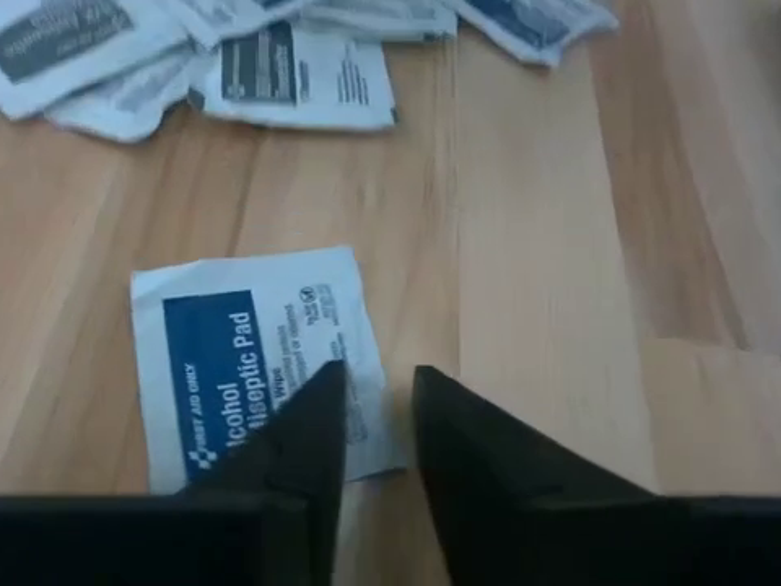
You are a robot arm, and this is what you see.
Input: To avoid the small white packet at (243, 319), does the gripper go right or left?
A: right
B: left
Output: A
Input: the spot where the dark blue label at (222, 391) is: what camera-relative move (left/right, up/down, forward/back) gets the small white packet at (243, 319) there? I need it in cm.
Output: 0.2 cm left, 1.0 cm down and 0.5 cm back
